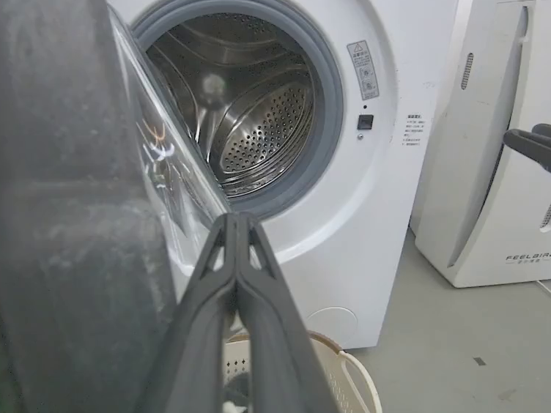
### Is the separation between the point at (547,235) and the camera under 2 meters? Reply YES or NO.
YES.

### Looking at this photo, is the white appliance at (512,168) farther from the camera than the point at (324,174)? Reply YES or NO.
YES.

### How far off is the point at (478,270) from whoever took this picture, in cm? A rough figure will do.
Around 95 centimeters.

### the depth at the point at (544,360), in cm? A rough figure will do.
Around 77 centimeters.

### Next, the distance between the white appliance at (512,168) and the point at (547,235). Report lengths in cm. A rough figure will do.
Around 25 centimeters.

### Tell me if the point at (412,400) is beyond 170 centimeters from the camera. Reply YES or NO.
NO.

